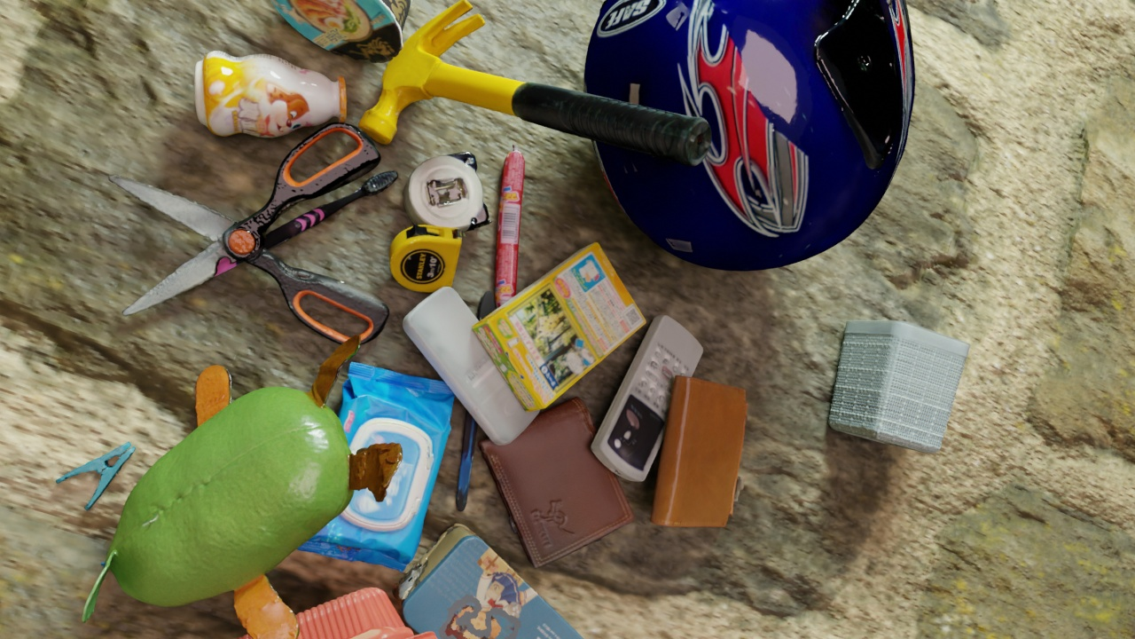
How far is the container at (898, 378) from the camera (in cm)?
79.4
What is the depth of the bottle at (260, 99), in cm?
62.6
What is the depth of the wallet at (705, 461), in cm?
73.7
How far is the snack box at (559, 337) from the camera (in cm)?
69.5
